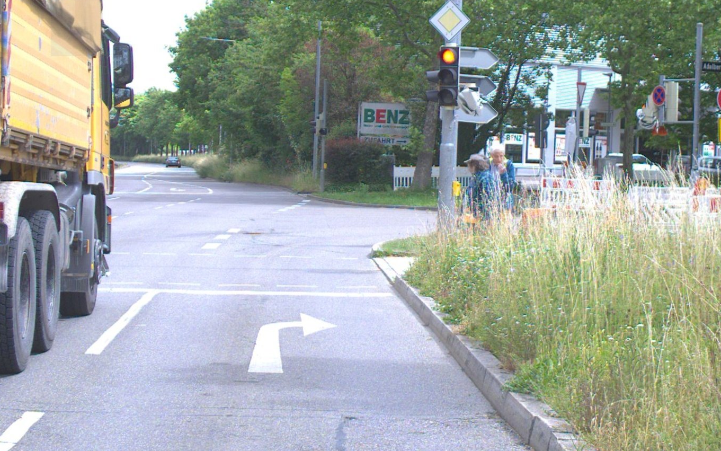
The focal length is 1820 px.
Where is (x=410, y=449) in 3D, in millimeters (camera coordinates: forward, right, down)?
(9649, 267, 1179)

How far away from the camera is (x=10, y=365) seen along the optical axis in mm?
12104

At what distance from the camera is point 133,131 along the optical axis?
714 inches

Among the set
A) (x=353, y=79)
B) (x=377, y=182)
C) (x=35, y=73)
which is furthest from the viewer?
(x=353, y=79)

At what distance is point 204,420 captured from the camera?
34.7ft

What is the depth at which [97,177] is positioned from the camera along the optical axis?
1612 cm

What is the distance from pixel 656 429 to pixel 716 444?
5.13 feet

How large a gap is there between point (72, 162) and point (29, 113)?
8.51 ft

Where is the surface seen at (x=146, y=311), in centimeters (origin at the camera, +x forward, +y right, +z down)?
(1769, -209, 84)

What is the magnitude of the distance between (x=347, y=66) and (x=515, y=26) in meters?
15.7

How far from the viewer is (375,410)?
11.3 m

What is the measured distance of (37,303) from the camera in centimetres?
1265

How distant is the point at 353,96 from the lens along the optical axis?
7555 centimetres

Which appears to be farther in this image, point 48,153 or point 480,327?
point 480,327

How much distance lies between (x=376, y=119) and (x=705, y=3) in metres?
23.6

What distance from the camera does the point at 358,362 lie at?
1373cm

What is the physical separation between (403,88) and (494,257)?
1912 inches

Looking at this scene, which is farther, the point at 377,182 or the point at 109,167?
the point at 377,182

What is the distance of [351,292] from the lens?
21582 millimetres

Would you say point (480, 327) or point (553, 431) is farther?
point (480, 327)

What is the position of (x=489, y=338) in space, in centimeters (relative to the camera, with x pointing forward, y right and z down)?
(1408, 100, 87)

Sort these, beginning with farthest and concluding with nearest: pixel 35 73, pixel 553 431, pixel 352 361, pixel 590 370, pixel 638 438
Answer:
1. pixel 352 361
2. pixel 35 73
3. pixel 590 370
4. pixel 553 431
5. pixel 638 438

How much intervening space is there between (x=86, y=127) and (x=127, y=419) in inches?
181
